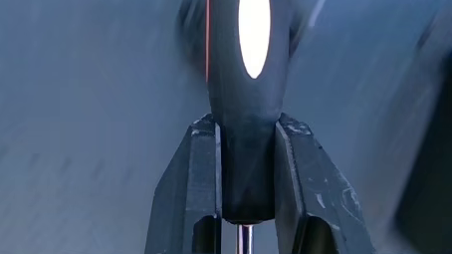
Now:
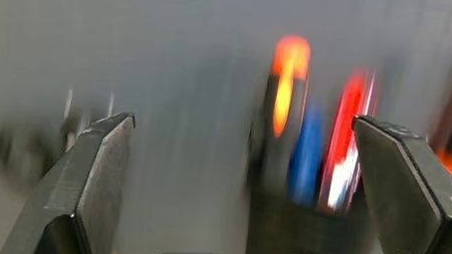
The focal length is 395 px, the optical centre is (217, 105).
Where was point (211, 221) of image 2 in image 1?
[363, 114]
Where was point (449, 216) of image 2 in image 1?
on the gripper
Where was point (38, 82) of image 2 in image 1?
out of view
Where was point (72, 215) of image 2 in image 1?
on the gripper
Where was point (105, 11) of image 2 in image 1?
out of view
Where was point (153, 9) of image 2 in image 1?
out of view
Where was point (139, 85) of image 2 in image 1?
out of view
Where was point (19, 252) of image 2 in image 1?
on the gripper
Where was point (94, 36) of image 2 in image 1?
out of view
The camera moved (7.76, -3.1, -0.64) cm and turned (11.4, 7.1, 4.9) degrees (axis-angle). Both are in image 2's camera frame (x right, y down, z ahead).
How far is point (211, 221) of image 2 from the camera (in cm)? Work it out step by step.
In image 1: (363, 114)
Lens distortion: small
With the camera's turn undone = (363, 114) rotated by (-11.4, -7.1, -4.9) degrees = (315, 182)
Shift in x = 315 - 211 = 104 px
Pixels from centre = 315 - 217 = 98 px
Depth = (focal length · move right - pixels from centre · move ahead) / shift = (395 · 7.76 - 98 · (-0.64)) / 104 = (3065.2 - (-62.72)) / 104 = 3127.92 / 104 = 30.1 cm
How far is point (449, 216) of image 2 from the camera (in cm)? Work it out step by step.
In image 1: it moves with the camera, so can't triangulate
Depth ≈ 7.8 cm
